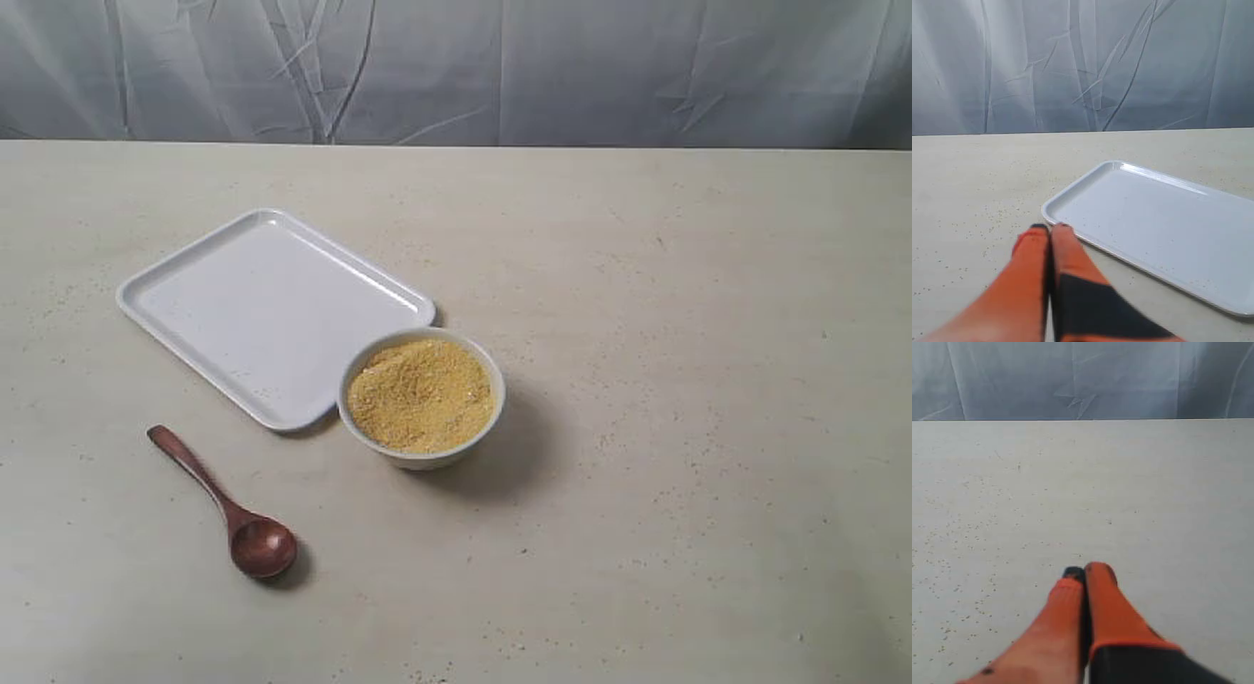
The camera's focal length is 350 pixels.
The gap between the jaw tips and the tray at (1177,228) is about 35 cm.
